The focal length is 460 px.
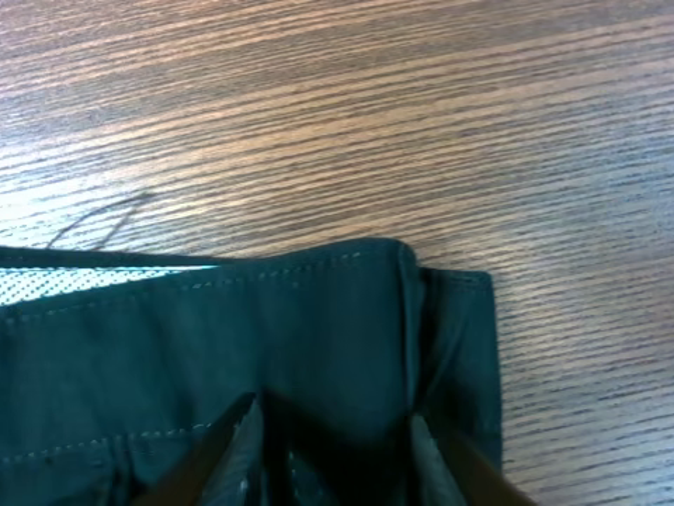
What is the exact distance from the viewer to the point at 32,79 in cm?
12.5

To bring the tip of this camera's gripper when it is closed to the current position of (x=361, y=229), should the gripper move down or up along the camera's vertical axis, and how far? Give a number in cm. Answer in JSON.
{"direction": "up", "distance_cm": 4.0}

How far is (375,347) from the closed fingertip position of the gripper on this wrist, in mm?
22

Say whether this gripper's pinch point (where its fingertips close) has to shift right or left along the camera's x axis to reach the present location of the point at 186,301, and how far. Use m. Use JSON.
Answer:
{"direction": "left", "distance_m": 0.037}

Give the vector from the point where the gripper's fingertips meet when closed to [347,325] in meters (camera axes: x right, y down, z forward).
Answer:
(0.003, -0.016, 0.017)

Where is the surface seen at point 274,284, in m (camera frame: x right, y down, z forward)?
(-0.015, 0.008, 0.113)

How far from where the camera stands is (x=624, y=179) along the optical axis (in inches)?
4.90

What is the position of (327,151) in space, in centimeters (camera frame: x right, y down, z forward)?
(-0.2, -2.8, 12.4)

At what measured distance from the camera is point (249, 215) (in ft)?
0.403

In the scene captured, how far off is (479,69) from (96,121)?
0.107 m

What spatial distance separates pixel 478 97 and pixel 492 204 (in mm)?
30

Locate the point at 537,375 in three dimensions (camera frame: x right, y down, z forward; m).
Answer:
(0.053, 0.033, 0.120)

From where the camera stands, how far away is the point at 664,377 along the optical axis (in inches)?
4.74

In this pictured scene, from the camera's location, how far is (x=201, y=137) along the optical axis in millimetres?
124

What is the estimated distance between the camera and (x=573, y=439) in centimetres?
11.9

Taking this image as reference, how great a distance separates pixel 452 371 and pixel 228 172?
79 mm

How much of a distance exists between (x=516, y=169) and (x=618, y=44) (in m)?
0.047

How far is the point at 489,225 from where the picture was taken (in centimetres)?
12.3

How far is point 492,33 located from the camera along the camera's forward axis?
12.7cm

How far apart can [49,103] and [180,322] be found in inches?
2.83

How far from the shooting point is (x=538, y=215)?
0.123m
